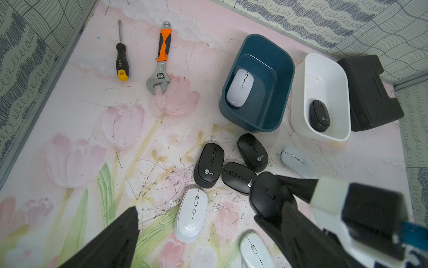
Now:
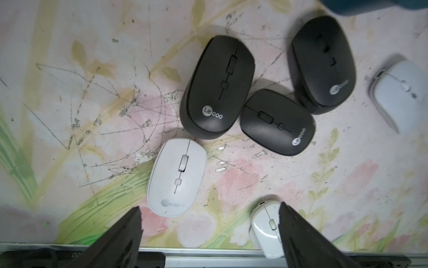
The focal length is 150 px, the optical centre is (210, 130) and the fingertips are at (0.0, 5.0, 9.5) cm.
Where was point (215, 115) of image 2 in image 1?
[210, 173]
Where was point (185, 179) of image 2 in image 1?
[197, 210]
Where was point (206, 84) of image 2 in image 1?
[205, 160]
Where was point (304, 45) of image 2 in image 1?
[241, 143]
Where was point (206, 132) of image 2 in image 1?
[206, 182]
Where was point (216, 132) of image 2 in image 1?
[211, 182]
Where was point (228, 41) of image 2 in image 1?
[212, 144]
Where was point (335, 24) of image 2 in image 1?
[252, 135]
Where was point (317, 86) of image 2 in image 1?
[251, 158]
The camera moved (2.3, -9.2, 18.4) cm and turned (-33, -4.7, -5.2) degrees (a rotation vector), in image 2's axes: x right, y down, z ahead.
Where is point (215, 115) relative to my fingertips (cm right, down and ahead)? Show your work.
Same point in image 1: (210, 173)
Lens distortion: small, but non-square pixels can throw off triangulation
Depth: about 14.3 cm
Right of the camera = (x - centre x) * depth / focal length = (215 - 210) * 14.3 / 150 = 0.5 cm
Down from the camera = (y - centre y) * depth / focal length = (115 - 130) * 14.3 / 150 = -1.4 cm
Offset = (right, down, depth) - fingertips = (0.5, -1.4, 14.3) - (0.0, 5.0, 9.5) = (0.5, -6.4, 4.8) cm
Between the fingers? no
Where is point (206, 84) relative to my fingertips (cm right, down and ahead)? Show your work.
Same point in image 1: (205, 160)
Lens distortion: small, but non-square pixels can throw off triangulation
Depth: about 13.6 cm
Right of the camera: about -0.4 cm
Down from the camera: about -3.9 cm
Offset = (right, down, depth) - fingertips = (-0.4, -3.9, 13.6) - (0.0, 5.0, 9.5) = (-0.4, -8.9, 4.1) cm
Between the fingers? no
